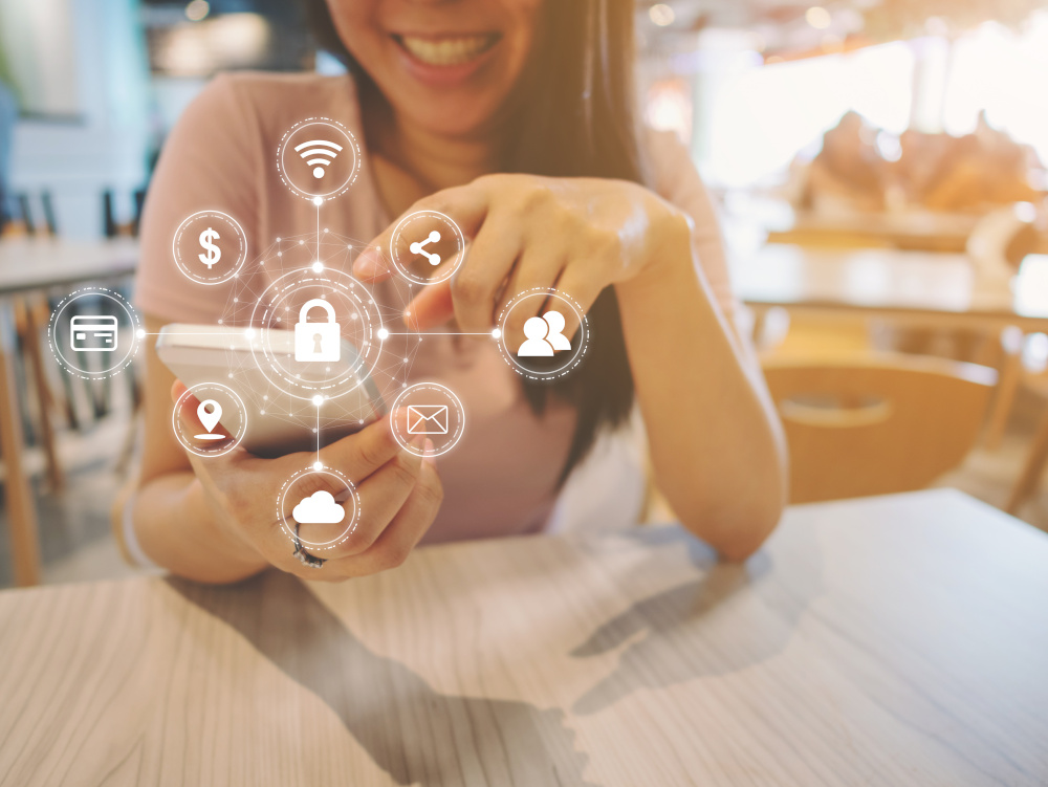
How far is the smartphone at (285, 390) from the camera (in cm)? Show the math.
Opposite edges: (172, 372), (376, 383)
Real size across the view ~ 7.5 cm
Size in pixels = sqrt((376 - 172)**2 + (383 - 372)**2) = 204 px
Focal length ~ 910 px
Distance from the camera = focal length * real size / size in pixels = 910 * 7.5 / 204 = 33.5 cm
